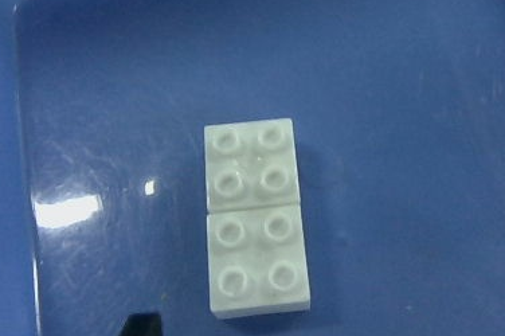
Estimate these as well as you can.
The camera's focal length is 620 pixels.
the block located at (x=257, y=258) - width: 33 millimetres
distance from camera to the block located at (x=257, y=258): 208 millimetres
